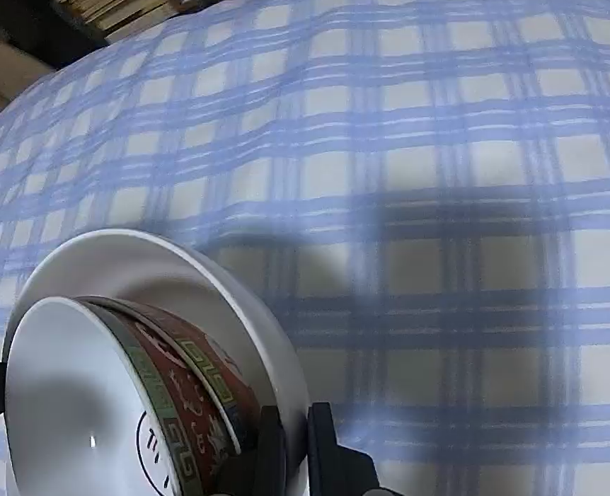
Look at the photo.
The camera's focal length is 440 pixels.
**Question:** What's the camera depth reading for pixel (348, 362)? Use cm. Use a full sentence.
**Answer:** Relative to the camera, pixel (348, 362) sits at a depth of 21.9 centimetres.

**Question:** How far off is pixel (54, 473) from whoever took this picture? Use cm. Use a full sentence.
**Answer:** Measured from the camera, pixel (54, 473) is 14.2 centimetres away.

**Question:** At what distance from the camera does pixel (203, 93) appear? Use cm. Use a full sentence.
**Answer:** Along the camera's viewing axis, pixel (203, 93) is 32.1 centimetres out.

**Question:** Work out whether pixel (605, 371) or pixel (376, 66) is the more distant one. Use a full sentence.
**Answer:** Seen from the camera, of pixel (605, 371) and pixel (376, 66) the further one is pixel (376, 66).

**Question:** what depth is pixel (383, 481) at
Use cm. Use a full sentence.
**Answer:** In this image, the depth of pixel (383, 481) is roughly 19.2 centimetres.

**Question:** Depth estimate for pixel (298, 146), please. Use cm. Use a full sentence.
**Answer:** Looking through the camera, pixel (298, 146) is about 26.7 centimetres away.

